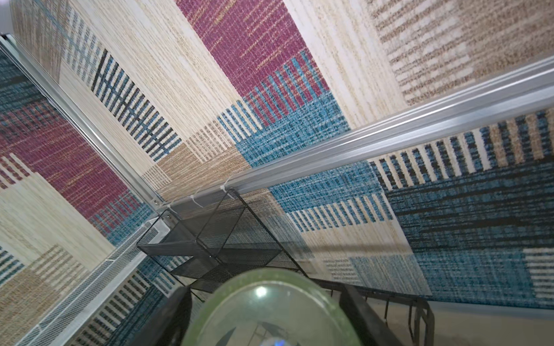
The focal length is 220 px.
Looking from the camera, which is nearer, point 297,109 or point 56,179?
point 297,109

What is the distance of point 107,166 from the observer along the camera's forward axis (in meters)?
0.642

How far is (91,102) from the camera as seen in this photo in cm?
54.7

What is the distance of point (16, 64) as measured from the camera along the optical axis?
1.762ft

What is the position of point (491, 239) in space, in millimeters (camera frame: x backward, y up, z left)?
(-363, -96, -328)

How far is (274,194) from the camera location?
498 millimetres

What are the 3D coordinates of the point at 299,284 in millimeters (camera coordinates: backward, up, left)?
(-78, -36, -8)

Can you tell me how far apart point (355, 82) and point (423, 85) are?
7.7 centimetres

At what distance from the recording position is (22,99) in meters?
0.533

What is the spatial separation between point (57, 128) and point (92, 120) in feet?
0.292

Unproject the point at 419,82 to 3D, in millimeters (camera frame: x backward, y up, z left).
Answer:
(-281, 102, -170)

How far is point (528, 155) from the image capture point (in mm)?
287

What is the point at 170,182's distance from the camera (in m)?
0.621

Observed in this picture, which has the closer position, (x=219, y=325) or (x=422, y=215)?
(x=219, y=325)

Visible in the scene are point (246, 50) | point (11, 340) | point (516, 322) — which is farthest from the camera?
point (11, 340)

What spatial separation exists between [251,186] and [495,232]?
15.12 inches

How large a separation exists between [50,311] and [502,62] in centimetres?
85.7

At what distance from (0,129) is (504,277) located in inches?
41.73

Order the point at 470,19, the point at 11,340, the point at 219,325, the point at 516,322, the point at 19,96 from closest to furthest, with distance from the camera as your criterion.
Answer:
the point at 219,325 → the point at 470,19 → the point at 516,322 → the point at 11,340 → the point at 19,96

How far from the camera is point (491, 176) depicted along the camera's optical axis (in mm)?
315

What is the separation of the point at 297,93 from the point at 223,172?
0.841 ft

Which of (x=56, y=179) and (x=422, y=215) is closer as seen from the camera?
(x=422, y=215)

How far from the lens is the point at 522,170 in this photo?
0.976 ft
